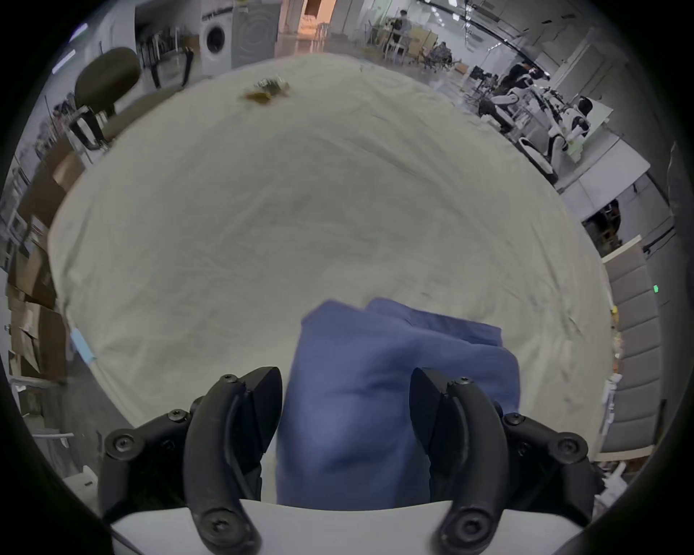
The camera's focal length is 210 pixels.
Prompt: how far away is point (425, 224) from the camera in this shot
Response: 21.3 centimeters

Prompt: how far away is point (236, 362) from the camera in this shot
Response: 13.1 centimeters

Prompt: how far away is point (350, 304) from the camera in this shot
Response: 16.5 centimeters

